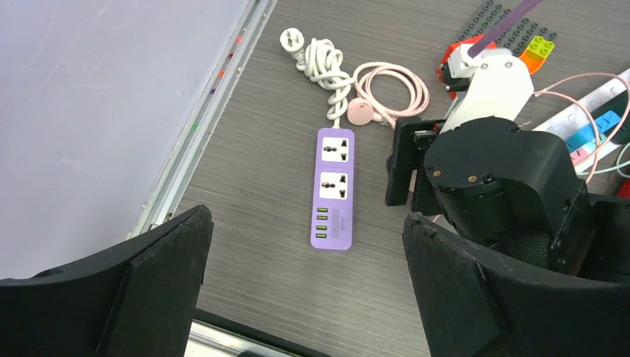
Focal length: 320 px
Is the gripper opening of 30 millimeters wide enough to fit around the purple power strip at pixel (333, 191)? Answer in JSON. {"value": false}
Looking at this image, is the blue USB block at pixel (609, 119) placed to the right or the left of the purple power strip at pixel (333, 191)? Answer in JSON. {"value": "right"}
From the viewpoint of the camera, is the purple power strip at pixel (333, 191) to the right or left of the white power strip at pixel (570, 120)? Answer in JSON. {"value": "left"}
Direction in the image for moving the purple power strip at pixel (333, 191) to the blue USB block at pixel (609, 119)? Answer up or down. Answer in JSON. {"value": "up"}
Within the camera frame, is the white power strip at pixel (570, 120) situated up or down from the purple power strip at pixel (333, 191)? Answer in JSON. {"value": "up"}
